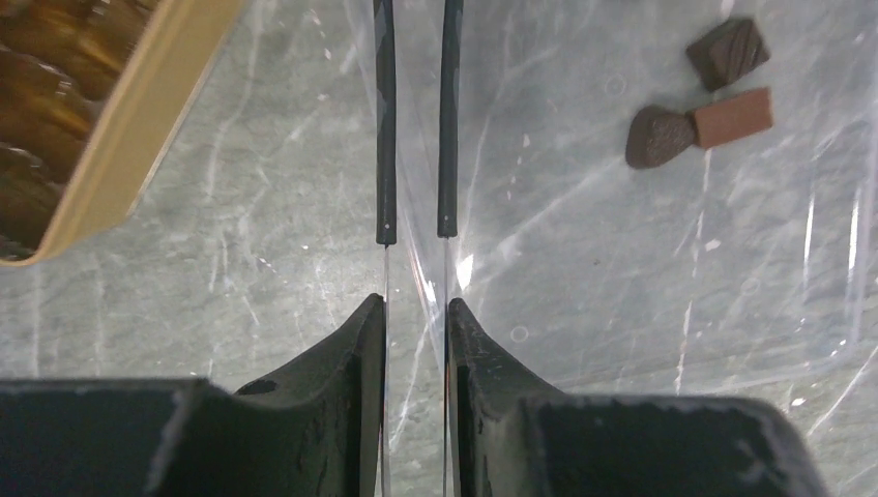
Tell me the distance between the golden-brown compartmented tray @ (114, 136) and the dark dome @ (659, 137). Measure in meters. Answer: Around 0.25 meters
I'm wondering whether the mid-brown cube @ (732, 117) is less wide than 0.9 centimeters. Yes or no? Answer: No
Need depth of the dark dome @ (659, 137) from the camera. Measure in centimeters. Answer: Around 22 centimeters
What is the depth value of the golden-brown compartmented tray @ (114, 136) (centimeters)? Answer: Around 19 centimeters
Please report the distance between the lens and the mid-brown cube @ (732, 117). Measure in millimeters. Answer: Around 216 millimeters
